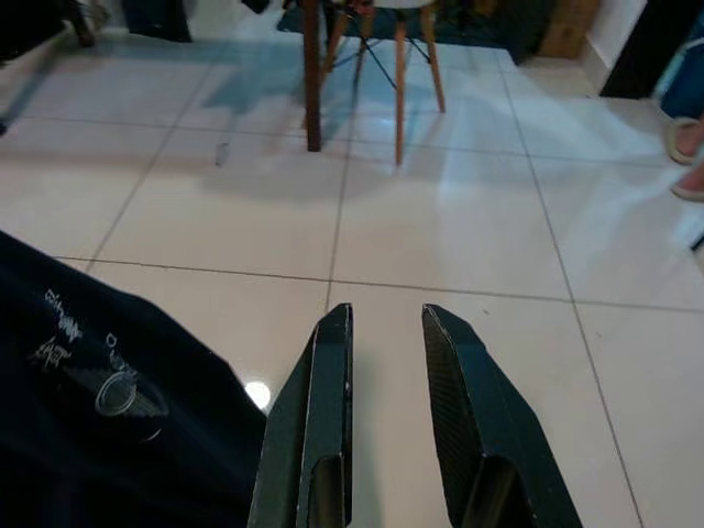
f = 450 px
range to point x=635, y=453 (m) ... 0.825
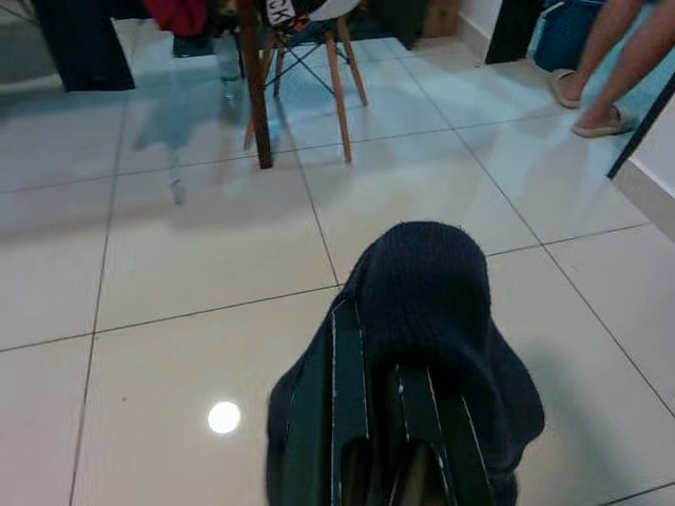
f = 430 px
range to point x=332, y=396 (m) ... 0.070
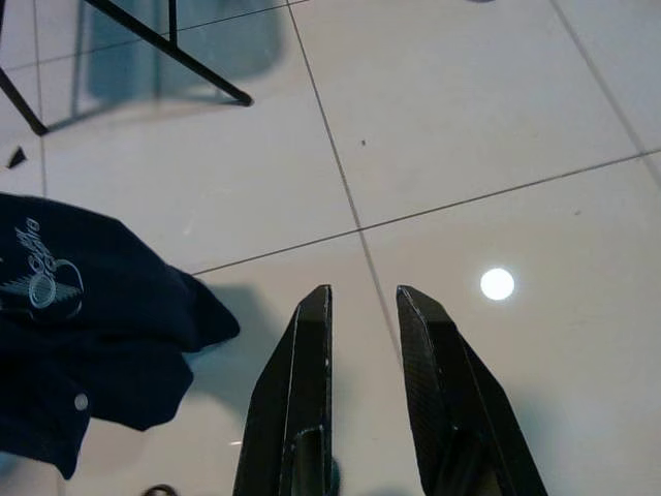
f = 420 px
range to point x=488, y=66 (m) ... 0.870
